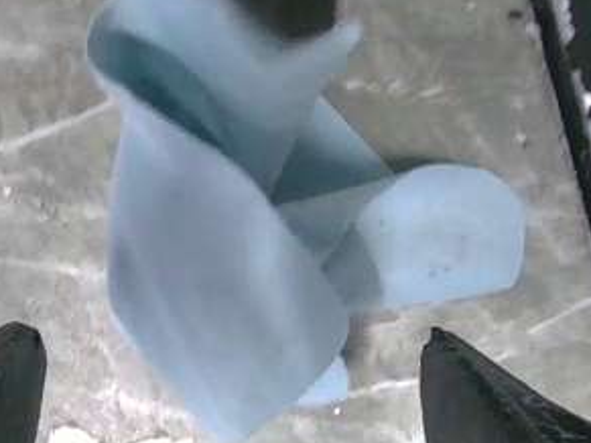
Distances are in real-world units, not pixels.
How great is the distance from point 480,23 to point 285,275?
6.9 cm

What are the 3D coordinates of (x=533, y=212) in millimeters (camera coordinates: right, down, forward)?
(51, -2, 190)

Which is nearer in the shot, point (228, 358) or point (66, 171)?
point (228, 358)

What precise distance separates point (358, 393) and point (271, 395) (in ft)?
0.134

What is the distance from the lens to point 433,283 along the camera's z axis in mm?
194

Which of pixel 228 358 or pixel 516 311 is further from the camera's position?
pixel 516 311

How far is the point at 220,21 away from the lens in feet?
0.498

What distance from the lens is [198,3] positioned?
0.152 m

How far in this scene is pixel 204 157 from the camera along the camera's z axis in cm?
15.9

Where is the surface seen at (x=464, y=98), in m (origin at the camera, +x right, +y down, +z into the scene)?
(0.035, -0.026, 0.188)

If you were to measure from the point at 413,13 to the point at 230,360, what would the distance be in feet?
0.267

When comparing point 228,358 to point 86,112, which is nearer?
point 228,358

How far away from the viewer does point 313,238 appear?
0.190m

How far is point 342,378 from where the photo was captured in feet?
0.660

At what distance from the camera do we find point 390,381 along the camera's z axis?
7.88 inches

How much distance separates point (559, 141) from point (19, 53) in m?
0.119

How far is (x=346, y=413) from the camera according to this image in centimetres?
20.2

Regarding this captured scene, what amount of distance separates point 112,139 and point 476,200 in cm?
8.1

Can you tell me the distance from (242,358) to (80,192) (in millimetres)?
61

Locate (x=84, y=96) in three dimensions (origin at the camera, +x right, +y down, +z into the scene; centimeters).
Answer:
(-4.7, -2.8, 19.5)

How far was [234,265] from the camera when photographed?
0.529 feet
